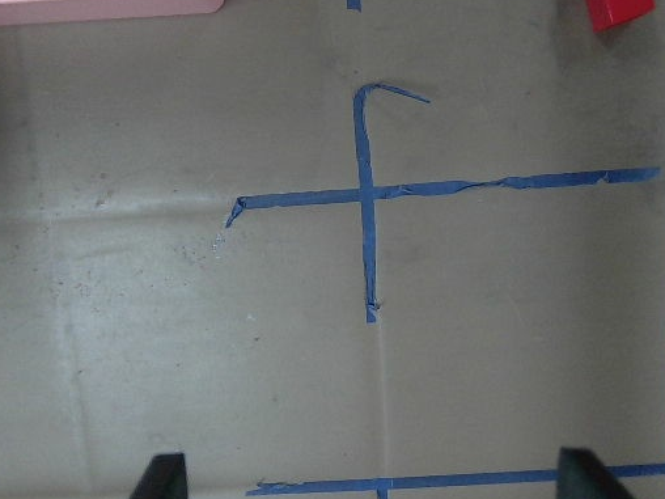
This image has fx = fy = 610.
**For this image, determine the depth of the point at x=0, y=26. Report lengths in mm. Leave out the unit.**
446

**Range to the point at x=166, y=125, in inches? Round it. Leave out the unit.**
18

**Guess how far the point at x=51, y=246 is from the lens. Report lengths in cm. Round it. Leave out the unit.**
48

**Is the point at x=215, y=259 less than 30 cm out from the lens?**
no

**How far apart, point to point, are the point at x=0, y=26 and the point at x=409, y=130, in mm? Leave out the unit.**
313

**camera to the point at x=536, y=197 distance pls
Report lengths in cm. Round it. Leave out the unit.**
46

